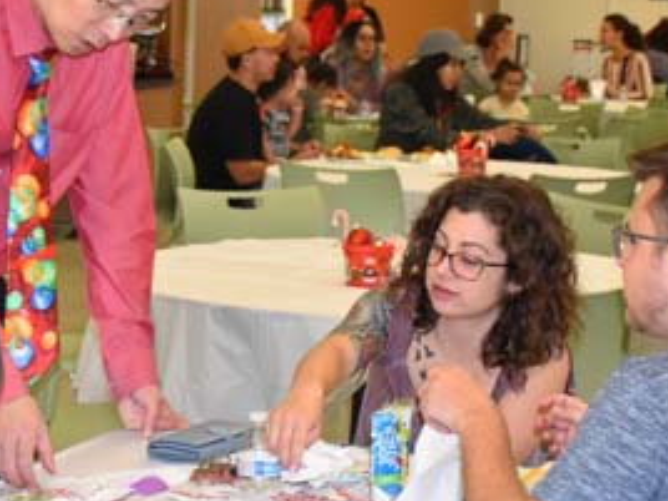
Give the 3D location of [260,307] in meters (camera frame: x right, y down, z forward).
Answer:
(-0.19, 0.15, 4.29)

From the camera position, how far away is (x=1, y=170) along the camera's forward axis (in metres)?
2.75

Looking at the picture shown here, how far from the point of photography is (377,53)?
11201 mm

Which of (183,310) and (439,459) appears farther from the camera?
(183,310)

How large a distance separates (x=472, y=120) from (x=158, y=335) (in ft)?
15.9

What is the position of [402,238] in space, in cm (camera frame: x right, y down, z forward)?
(23, -4, 575)

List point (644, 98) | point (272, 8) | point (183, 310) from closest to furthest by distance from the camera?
point (183, 310) → point (644, 98) → point (272, 8)

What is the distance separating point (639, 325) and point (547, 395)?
71 centimetres

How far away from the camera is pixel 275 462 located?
260 cm

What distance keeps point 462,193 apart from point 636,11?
14762 mm

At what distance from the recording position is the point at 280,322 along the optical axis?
4.26m

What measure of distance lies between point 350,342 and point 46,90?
0.75m

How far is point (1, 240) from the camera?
2.81 m

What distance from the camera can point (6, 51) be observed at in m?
2.59

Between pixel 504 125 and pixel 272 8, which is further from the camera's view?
pixel 272 8

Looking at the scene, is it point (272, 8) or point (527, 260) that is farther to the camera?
point (272, 8)

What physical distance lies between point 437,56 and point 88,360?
455 centimetres

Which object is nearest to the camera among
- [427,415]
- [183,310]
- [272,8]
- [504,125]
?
[427,415]

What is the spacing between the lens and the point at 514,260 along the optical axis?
2.96 m

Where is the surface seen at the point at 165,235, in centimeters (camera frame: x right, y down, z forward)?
(-77, -7, 763)

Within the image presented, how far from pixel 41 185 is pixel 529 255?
854 millimetres

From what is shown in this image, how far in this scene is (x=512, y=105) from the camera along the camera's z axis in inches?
402

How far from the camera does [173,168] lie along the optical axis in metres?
7.04
